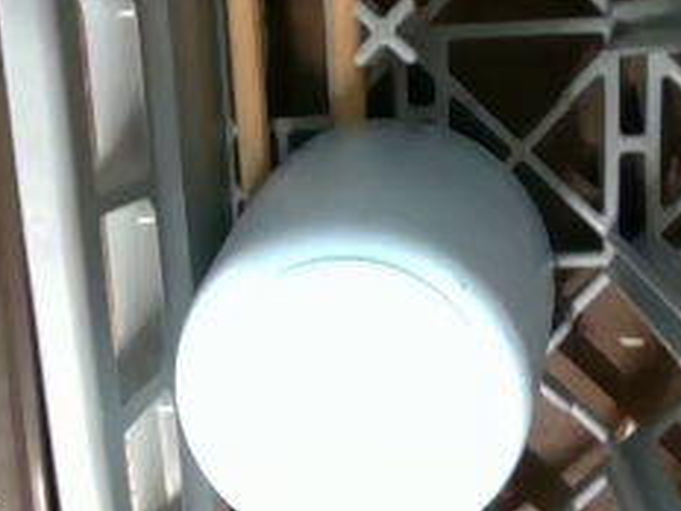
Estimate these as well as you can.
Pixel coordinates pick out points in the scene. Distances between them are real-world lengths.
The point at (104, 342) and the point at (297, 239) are 1.7 in apart.
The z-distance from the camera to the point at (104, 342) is 6.5 in.
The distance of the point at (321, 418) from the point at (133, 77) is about 3.1 in.
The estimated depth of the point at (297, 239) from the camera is 5.7 in.
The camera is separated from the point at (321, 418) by 5.8 in.
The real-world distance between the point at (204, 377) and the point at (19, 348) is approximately 5.3 in.
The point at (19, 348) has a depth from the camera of 10.5 in.
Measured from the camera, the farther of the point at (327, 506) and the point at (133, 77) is the point at (133, 77).
